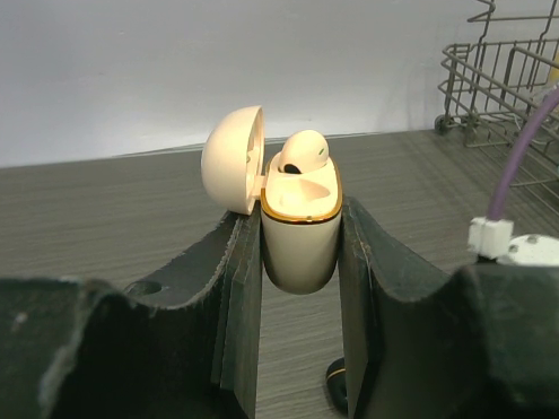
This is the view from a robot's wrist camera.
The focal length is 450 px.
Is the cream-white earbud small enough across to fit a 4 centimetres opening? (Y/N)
Y
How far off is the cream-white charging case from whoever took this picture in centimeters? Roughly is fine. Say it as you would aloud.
twelve centimetres
